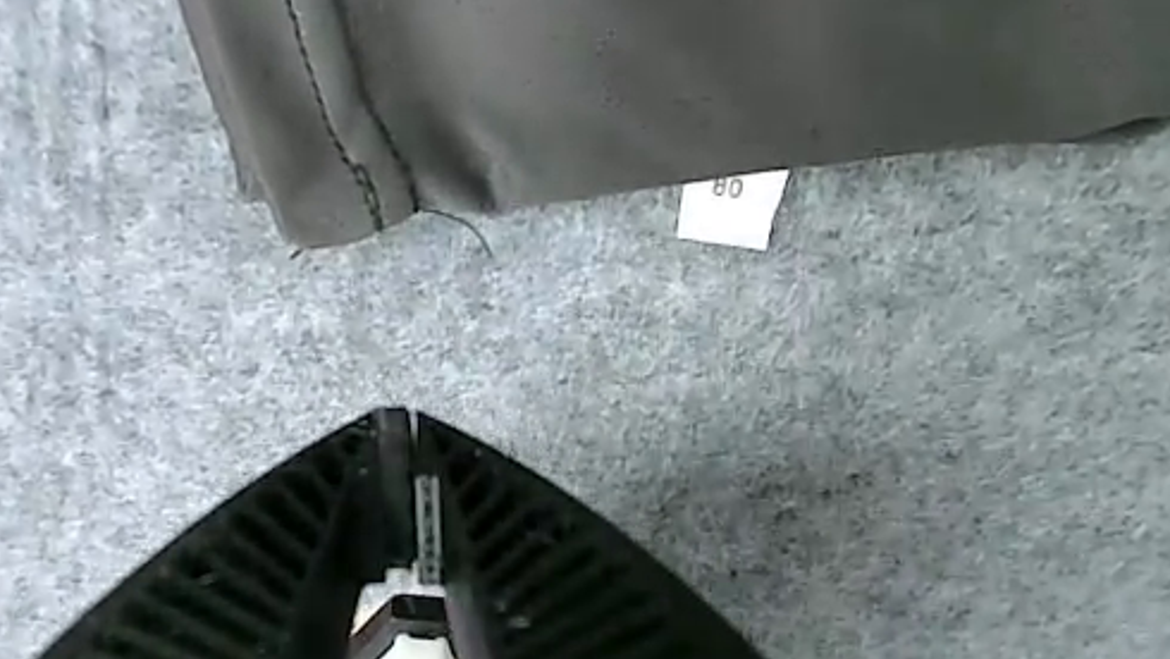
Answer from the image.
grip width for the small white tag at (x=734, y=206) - 1.1 cm
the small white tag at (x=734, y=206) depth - 18.0 cm
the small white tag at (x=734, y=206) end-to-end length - 1.6 cm
